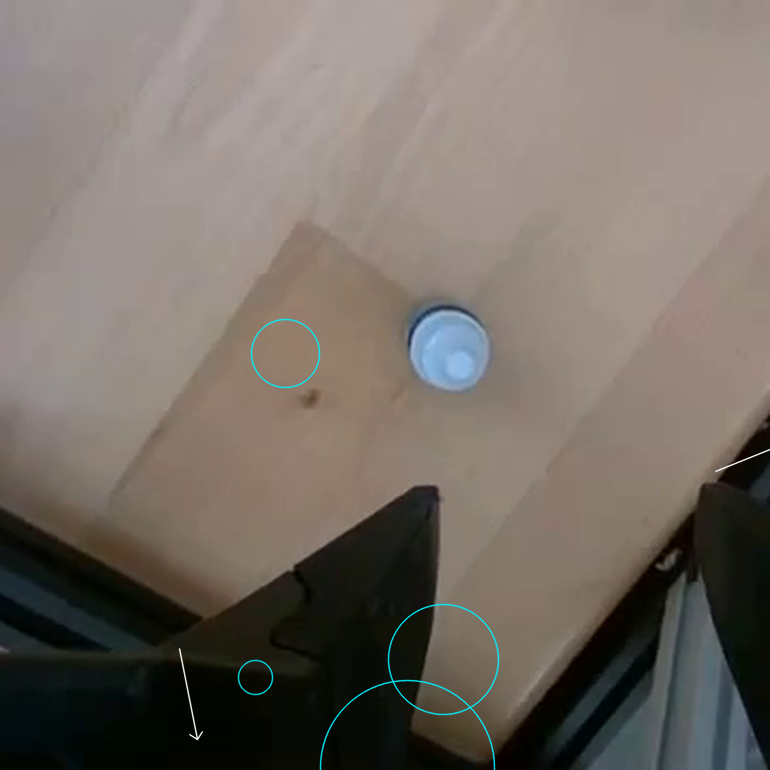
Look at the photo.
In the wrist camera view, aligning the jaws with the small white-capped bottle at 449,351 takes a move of 2 centimeters to the left and 1 centimeter up.
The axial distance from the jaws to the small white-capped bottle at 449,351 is 5 centimeters.
